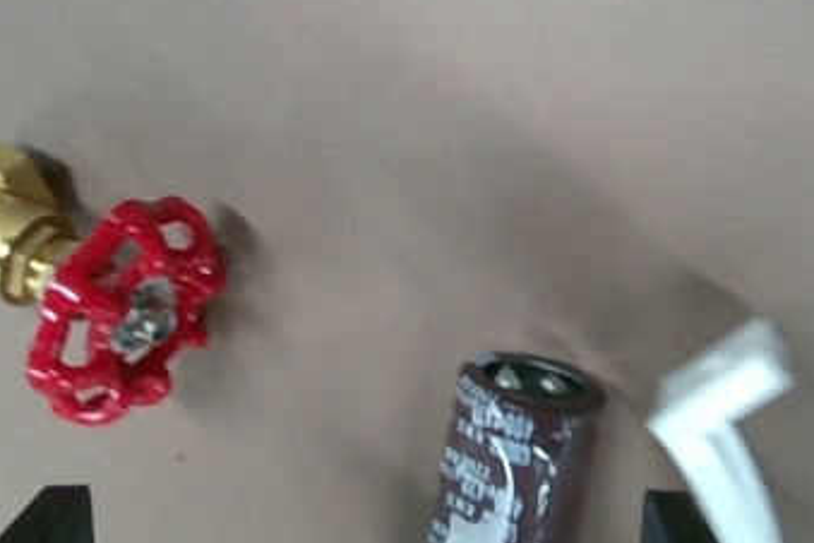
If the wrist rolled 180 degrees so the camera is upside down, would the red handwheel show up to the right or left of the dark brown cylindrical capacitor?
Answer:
right
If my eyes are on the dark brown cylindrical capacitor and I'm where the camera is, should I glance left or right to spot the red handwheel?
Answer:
left
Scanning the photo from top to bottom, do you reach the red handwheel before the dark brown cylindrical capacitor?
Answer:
yes
